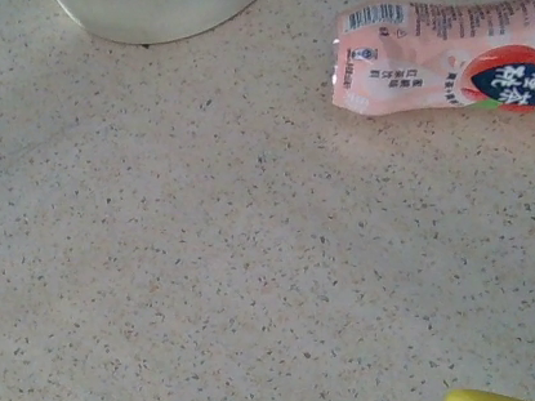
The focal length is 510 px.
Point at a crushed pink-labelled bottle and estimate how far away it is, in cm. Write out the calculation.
Location: (464, 63)
Edge pixels: (466, 6), (473, 103)
Size in the image = √((473 - 466)² + (103 - 6)²) = 97 px
Real size ≈ 5.6 cm
Depth = focal length · real size / size in the image = 510 · 5.6 / 97 = 29.4 cm
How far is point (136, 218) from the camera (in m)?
0.363
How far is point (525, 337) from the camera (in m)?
0.282
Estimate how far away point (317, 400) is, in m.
0.296
